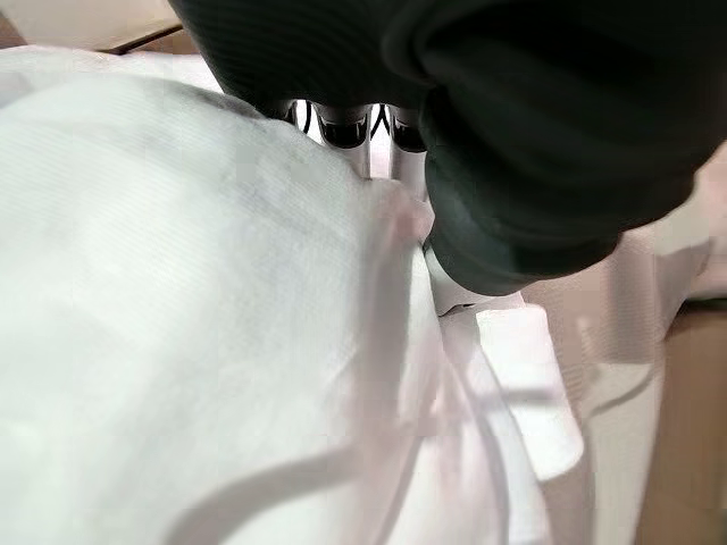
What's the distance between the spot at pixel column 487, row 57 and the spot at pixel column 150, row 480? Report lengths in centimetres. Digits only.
11.2

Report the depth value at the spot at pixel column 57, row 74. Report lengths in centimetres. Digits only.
8.7

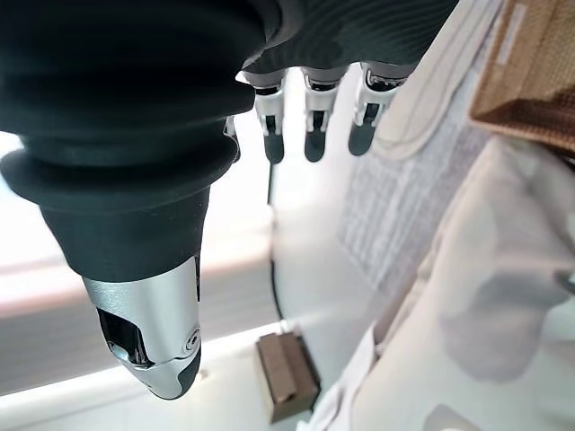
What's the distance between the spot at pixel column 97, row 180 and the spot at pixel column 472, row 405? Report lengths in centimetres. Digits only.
51.3

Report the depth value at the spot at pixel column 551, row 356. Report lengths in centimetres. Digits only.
33.0

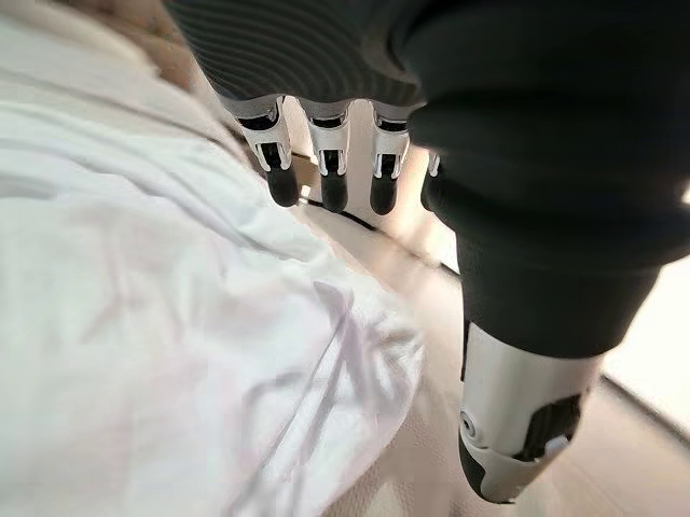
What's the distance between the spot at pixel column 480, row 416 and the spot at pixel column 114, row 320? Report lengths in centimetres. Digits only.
20.5

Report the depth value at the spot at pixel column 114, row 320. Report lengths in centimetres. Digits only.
19.4

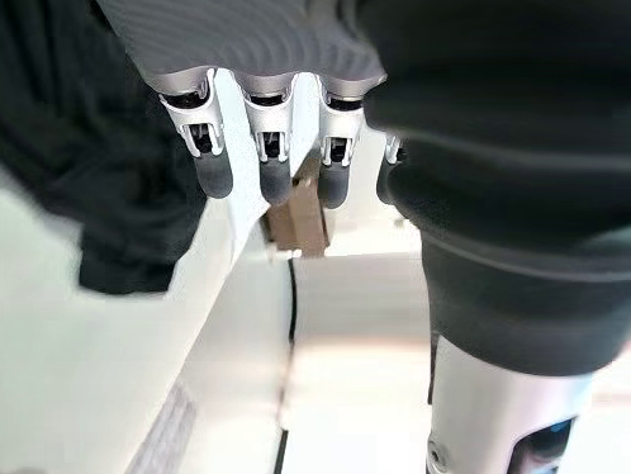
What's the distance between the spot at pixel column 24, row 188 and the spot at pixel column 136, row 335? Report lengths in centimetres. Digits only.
18.1

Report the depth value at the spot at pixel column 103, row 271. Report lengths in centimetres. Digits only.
36.4

